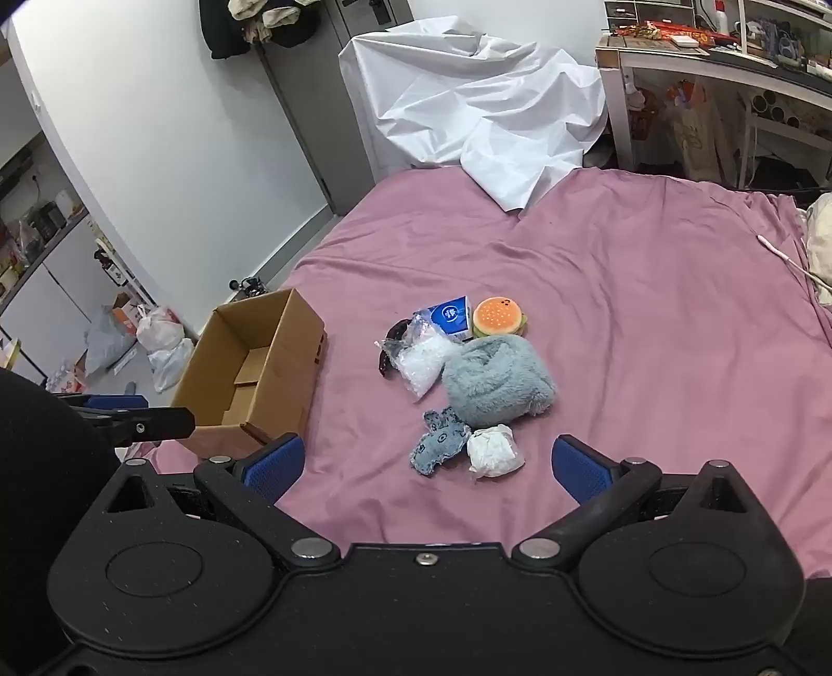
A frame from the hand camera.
<question>How wide is the grey plush seen at column 498, row 381, for grasping purposes? Tell me briefly.</question>
<answer>9.0 centimetres</answer>
<question>Need to know the nearer one: the white sheet or the grey plush seen at column 498, row 381. Tell me briefly.</question>
<answer>The grey plush is closer.</answer>
<question>How far apart, point to point, are the white sheet seen at column 440, row 92 and the grey plush seen at column 498, row 381? Tell me briefly.</question>
<answer>My estimate is 83.1 centimetres.</answer>
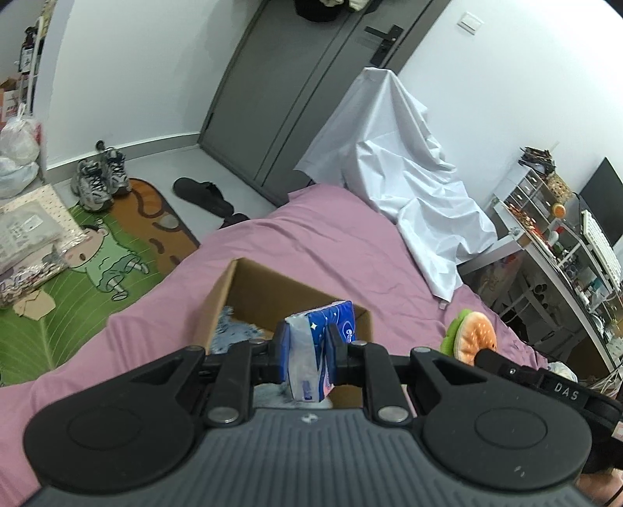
<question>Need to know the nearer one: the black slipper seen at column 204, row 194 or the blue tissue pack. Tell me briefly.</question>
<answer>The blue tissue pack is closer.</answer>
<question>How far apart, point to point, are the black slipper seen at column 204, row 194 and the blue tissue pack seen at column 308, row 374? Tell me briefly.</question>
<answer>My estimate is 115.9 centimetres.</answer>
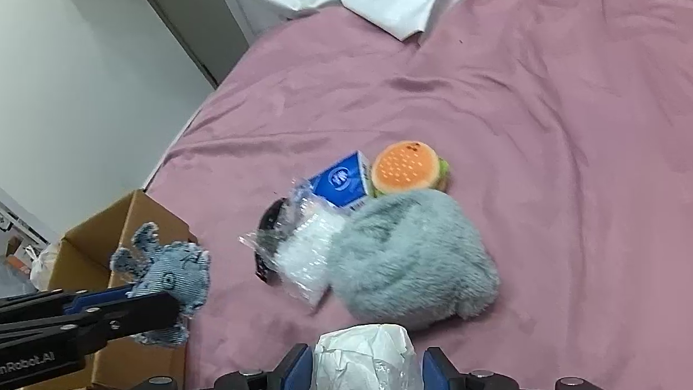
<question>Need to know the nearer one: the grey plush or the burger toy. Tell me briefly.</question>
<answer>The grey plush is closer.</answer>
<question>How far apart, point to point, are the grey plush seen at column 410, row 262 and the pink bedsheet seen at column 620, row 147? Tell me briefly.</question>
<answer>My estimate is 19.7 centimetres.</answer>
